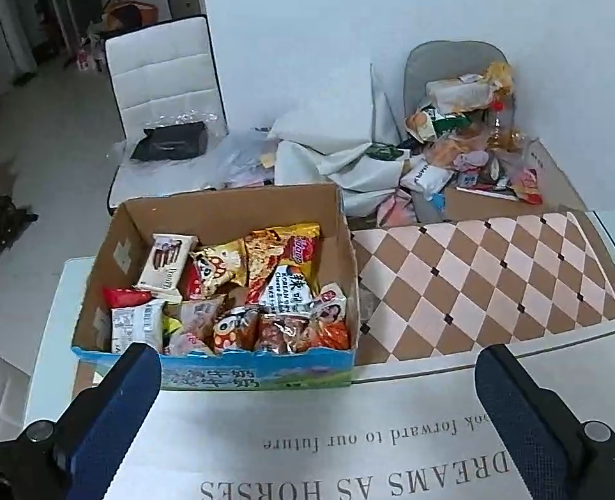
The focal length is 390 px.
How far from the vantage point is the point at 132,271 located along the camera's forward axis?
599 millimetres

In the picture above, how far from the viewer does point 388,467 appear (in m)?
0.44

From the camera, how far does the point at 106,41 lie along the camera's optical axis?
113.6 centimetres

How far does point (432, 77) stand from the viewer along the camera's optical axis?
4.007 ft

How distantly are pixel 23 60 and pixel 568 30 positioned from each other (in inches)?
184.05

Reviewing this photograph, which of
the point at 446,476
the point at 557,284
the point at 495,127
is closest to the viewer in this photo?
the point at 446,476

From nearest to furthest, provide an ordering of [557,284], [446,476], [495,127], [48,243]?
[446,476], [557,284], [495,127], [48,243]

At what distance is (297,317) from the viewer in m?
0.53

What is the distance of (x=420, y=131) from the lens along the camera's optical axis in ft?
4.05

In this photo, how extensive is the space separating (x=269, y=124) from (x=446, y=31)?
2.331 feet

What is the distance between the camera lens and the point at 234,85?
1.23m

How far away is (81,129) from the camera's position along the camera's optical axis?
7.660ft

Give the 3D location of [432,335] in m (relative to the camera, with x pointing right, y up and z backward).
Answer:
(0.180, -0.126, -0.545)

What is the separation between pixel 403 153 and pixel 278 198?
0.76 metres

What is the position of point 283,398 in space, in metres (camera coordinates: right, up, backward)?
(-0.032, -0.199, -0.503)

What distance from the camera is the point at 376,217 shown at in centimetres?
133.3

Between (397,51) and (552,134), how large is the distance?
0.59 m

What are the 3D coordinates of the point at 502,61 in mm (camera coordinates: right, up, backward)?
(694, 667, -1169)

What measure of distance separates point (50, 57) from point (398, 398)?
16.108 feet

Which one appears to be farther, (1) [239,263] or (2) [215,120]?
(2) [215,120]

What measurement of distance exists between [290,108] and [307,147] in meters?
0.21

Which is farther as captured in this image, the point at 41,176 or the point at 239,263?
the point at 41,176

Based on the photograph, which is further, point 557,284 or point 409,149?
point 409,149
